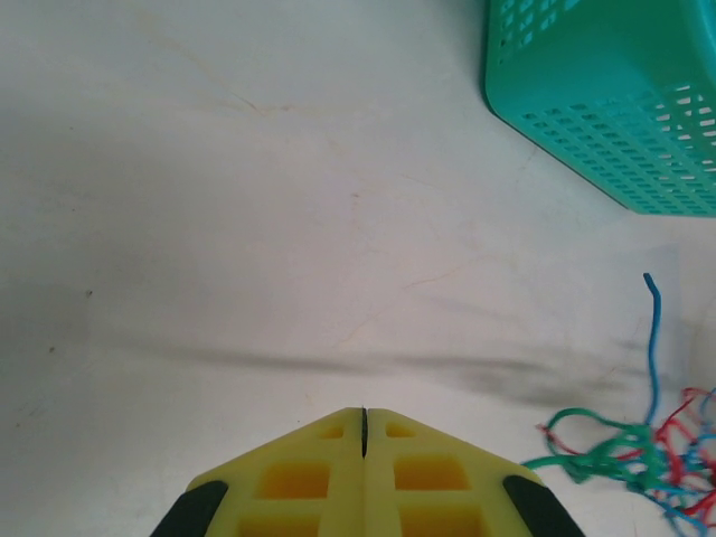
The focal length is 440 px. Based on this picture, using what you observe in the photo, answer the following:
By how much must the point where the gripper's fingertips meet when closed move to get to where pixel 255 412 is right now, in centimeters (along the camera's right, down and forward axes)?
(-3.5, 1.2, 5.0)

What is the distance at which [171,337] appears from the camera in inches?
5.13

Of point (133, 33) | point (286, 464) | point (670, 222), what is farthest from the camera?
point (670, 222)

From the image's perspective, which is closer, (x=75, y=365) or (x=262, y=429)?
(x=75, y=365)

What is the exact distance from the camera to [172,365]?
0.130 metres

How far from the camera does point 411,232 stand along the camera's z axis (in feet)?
0.637

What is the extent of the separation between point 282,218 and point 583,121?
0.515ft

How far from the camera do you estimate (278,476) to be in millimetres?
72

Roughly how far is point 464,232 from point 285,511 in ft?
0.577

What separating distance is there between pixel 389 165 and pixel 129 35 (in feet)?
0.345

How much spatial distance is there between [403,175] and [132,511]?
6.11 inches

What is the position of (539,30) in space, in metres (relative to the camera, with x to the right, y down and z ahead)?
(0.082, -0.108, 0.198)

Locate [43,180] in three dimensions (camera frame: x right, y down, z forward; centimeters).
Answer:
(-8.4, -2.3, 11.6)

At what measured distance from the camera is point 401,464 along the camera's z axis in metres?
0.071

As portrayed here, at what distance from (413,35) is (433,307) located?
130 millimetres

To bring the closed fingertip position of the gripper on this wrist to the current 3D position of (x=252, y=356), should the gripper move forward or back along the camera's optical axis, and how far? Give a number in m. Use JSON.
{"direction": "forward", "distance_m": 0.051}

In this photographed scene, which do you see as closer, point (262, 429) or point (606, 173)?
point (262, 429)

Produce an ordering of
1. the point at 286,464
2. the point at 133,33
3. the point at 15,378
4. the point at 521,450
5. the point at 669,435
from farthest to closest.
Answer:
the point at 669,435 > the point at 521,450 > the point at 133,33 > the point at 15,378 > the point at 286,464

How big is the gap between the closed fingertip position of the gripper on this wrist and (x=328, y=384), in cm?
6.8

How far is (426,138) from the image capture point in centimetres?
20.7

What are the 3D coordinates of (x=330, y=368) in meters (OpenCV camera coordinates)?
(-0.010, 0.037, 0.162)

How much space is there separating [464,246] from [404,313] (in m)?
0.052

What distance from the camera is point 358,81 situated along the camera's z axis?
0.185 m

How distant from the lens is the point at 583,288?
279 millimetres

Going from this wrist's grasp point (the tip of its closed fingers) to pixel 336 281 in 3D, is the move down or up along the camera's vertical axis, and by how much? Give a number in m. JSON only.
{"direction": "up", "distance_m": 0.030}

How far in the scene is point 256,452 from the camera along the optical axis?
7.3cm

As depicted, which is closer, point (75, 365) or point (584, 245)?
point (75, 365)
